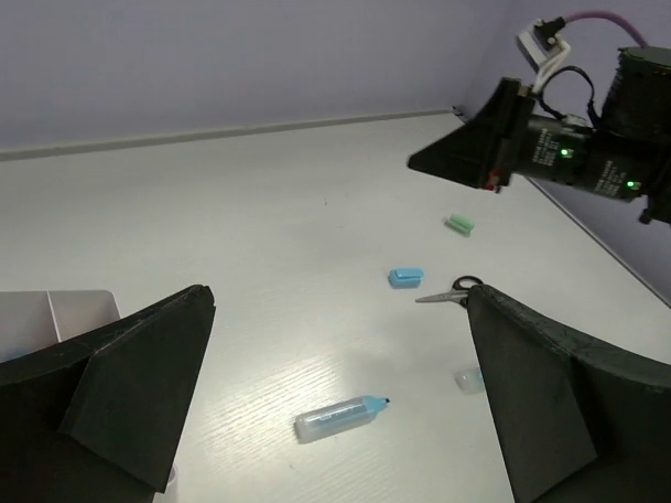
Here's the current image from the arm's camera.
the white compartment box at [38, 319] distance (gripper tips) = 14 inches
